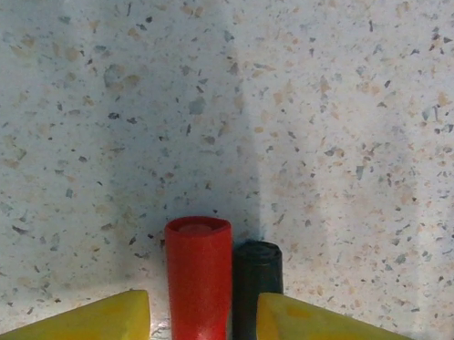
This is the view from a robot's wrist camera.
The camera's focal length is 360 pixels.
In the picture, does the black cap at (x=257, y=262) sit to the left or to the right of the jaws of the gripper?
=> right
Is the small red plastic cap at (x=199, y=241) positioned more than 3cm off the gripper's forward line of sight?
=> no
